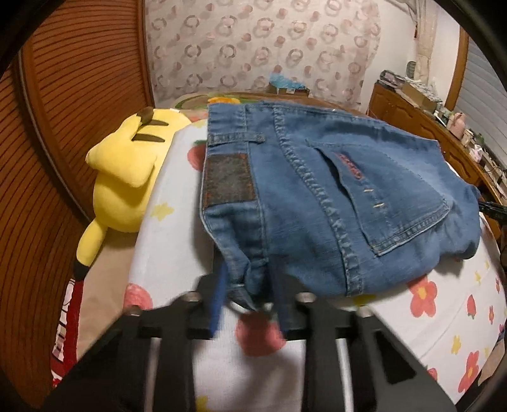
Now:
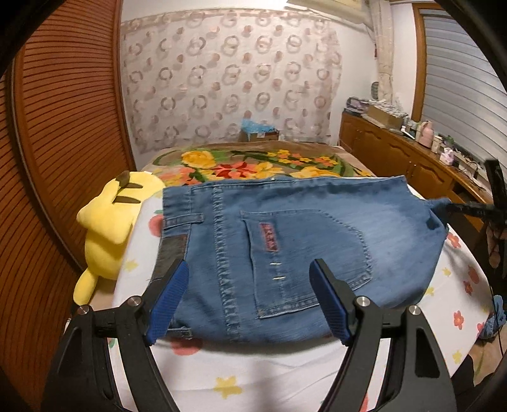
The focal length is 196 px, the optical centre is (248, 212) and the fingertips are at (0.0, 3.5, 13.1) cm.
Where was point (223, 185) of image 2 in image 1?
[283, 107]
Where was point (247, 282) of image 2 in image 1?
[350, 214]
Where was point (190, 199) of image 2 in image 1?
[245, 117]
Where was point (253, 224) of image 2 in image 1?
[327, 152]
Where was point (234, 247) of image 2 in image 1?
[320, 174]
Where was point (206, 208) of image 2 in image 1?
[266, 128]
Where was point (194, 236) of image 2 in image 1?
[257, 156]
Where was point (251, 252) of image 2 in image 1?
[341, 179]
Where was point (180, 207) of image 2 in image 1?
[232, 123]
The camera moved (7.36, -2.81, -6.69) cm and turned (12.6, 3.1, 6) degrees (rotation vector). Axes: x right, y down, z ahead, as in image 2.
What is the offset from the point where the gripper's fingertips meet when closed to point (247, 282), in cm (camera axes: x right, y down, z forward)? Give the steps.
Same point in image 1: (350, 214)
Lens distortion: too large to triangulate
Estimated depth ≈ 18.3 cm
Right of the camera ≈ -0.1 cm
Down from the camera ≈ 6.8 cm
From the fingertips = (right, down, depth) - fingertips = (-0.1, 6.8, 18.3) - (0.0, 3.5, 13.1) = (-0.1, 3.3, 5.2) cm
Is that point where the fingertips would close? no
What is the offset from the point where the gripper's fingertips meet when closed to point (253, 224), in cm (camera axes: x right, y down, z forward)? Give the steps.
Same point in image 1: (327, 152)
Lens distortion: too large to triangulate
Estimated depth ≈ 25.1 cm
Right of the camera = (x - centre x) · depth / focal length = (253 - 248) · 25.1 / 196 = 0.6 cm
Down from the camera = (y - centre y) · depth / focal length = (224 - 212) · 25.1 / 196 = 1.5 cm
From the fingertips = (right, down, depth) - fingertips = (0.6, 1.5, 25.1) - (0.0, 3.5, 13.1) = (0.6, -2.0, 12.0) cm
Is that point where the fingertips would close? no
